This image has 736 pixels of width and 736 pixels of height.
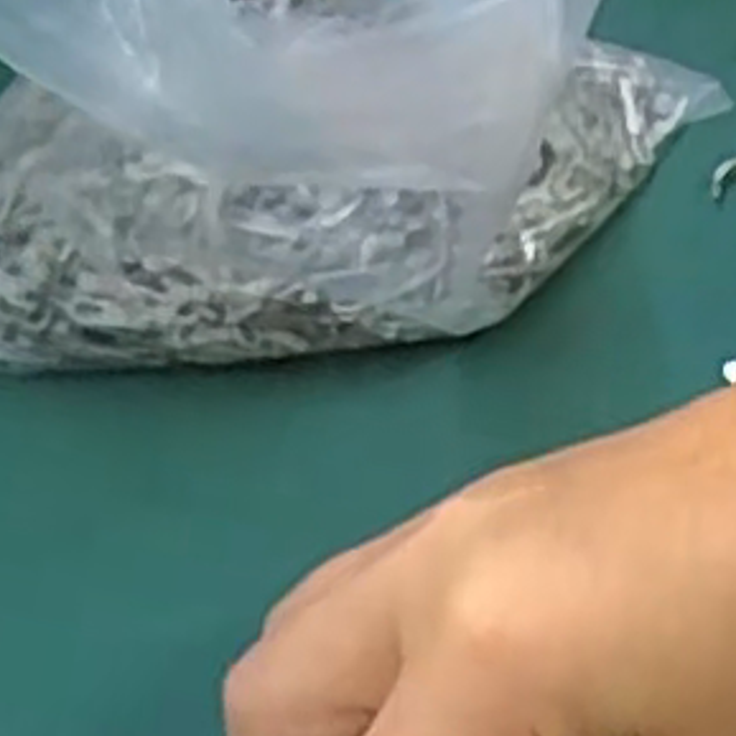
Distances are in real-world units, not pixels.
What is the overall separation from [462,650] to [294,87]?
11.3cm

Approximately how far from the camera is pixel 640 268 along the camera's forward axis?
1.248 ft

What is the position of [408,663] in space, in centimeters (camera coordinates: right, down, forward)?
(0.7, 4.6, 25.4)

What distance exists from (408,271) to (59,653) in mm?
112

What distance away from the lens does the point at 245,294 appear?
1.196ft

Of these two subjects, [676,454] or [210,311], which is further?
[210,311]

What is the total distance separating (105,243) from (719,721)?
0.186 m

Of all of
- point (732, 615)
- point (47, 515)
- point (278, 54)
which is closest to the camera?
point (732, 615)

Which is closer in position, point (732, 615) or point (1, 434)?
point (732, 615)

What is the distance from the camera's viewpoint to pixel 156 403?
375 millimetres

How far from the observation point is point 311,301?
1.211 feet

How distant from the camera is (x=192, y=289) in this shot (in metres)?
0.367

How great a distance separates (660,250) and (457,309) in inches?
2.21

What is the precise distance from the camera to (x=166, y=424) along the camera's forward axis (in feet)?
1.218

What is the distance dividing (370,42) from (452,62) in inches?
0.63

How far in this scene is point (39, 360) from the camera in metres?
0.382

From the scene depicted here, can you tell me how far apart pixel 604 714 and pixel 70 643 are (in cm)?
13.5

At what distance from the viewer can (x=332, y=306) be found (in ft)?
1.210

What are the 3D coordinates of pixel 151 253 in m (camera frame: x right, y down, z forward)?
(-0.049, -0.026, 0.370)

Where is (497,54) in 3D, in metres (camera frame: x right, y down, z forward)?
(0.024, -0.059, 0.299)

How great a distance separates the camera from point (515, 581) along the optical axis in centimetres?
24.7

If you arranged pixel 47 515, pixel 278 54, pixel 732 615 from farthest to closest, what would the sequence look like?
pixel 47 515 → pixel 278 54 → pixel 732 615
